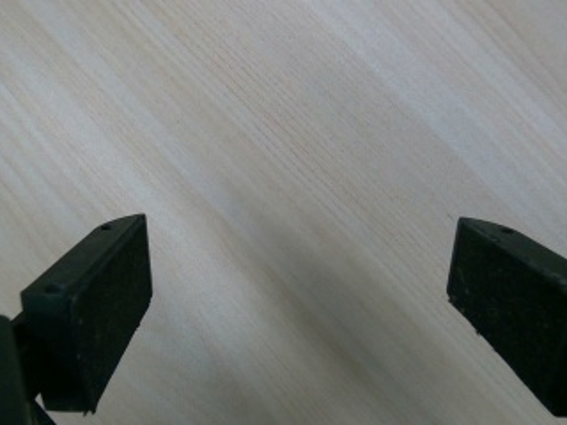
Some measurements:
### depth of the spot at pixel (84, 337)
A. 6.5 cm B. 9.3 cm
A. 6.5 cm

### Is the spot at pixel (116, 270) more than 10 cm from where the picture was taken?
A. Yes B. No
B. No

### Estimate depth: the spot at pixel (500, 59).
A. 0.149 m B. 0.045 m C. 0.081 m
A. 0.149 m

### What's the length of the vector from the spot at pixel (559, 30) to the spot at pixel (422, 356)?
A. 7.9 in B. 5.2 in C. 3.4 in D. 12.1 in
B. 5.2 in

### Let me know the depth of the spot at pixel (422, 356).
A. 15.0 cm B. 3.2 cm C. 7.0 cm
A. 15.0 cm

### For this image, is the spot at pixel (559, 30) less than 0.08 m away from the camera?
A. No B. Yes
A. No

